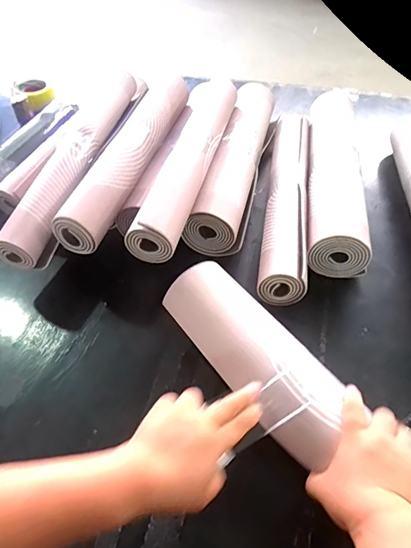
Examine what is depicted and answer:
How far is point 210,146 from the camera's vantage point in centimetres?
74.2

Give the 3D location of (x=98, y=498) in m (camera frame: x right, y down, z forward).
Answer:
(-0.088, 0.185, 0.325)

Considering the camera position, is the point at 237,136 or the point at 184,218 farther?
the point at 237,136

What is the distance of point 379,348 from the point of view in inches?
24.07

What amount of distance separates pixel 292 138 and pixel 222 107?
16.8cm

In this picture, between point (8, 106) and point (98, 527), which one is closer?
point (98, 527)

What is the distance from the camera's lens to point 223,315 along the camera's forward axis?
535 millimetres

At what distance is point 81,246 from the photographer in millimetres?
636

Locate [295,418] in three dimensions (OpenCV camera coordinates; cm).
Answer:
(10.0, 16.0, 43.6)

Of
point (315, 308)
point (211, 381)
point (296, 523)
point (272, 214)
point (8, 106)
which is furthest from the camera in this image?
point (8, 106)

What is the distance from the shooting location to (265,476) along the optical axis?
0.480 meters

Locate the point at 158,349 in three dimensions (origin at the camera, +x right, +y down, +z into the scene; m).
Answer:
(-0.074, 0.118, 0.621)

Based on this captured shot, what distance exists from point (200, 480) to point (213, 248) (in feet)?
1.371

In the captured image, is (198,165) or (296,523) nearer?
(296,523)

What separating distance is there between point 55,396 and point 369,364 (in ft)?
1.553

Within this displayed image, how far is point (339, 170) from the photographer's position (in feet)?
2.591

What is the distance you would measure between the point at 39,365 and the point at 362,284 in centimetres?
55.4

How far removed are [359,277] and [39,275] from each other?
0.578m

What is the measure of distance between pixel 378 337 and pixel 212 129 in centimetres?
47.9

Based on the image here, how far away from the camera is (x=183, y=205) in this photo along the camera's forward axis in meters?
0.631

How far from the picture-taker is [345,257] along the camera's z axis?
2.153 ft

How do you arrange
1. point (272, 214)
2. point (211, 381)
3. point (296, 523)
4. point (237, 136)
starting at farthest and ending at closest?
1. point (237, 136)
2. point (272, 214)
3. point (211, 381)
4. point (296, 523)

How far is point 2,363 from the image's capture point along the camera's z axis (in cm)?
60.9
